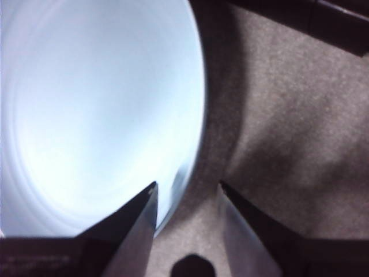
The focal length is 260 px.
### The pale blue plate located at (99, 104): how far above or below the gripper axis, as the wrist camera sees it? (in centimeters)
3.3 centimeters up

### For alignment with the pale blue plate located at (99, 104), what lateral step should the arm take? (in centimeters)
5.6 centimeters to the left

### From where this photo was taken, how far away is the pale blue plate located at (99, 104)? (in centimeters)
about 16.1 centimeters

